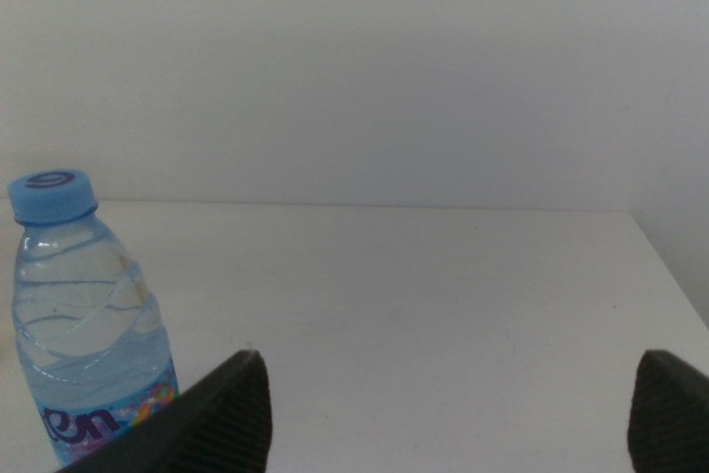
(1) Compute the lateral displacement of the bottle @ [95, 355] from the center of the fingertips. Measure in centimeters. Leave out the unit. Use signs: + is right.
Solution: -15.5
